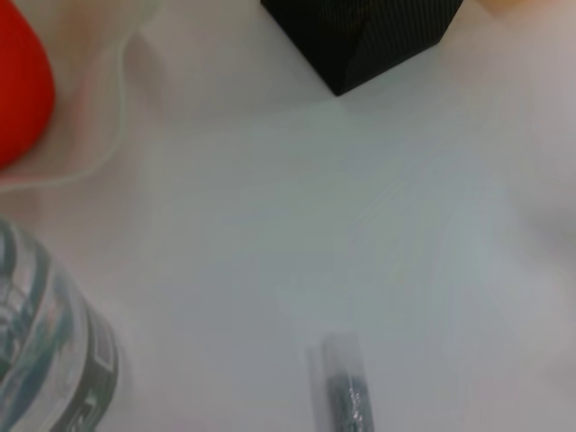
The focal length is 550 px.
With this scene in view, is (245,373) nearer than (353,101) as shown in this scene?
Yes

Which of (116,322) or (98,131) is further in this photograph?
(98,131)

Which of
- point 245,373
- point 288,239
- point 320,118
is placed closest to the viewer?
point 245,373

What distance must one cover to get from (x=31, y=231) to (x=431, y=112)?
0.635 feet

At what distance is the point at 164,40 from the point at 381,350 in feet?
0.59

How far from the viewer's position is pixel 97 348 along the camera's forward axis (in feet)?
0.50

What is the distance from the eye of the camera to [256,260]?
0.768 ft

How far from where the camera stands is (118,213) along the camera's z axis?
23.4 centimetres

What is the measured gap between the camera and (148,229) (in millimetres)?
233

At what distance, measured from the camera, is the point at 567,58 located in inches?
11.99

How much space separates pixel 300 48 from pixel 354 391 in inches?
6.53

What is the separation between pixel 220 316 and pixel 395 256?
0.08m

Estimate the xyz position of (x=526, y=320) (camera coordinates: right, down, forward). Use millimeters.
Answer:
(106, 45, 240)

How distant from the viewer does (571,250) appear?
25.6 cm

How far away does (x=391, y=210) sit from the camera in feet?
0.83

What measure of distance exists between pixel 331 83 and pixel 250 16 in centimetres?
5.8

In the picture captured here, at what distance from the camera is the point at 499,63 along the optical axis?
296 mm

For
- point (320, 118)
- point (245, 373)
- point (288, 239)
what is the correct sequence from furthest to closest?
point (320, 118)
point (288, 239)
point (245, 373)

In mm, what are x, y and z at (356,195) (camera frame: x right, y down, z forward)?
(35, -10, 253)

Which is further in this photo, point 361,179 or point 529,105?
point 529,105

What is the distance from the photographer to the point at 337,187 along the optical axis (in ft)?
0.83

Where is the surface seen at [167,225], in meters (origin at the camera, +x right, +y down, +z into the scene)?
(-0.049, 0.003, 0.235)
